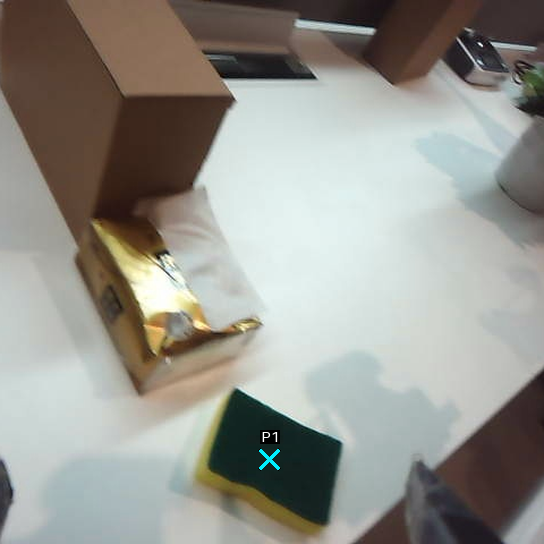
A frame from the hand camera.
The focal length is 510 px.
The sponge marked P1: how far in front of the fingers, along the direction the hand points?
20.3 cm.

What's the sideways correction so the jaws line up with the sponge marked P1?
Right by 1.6 cm.

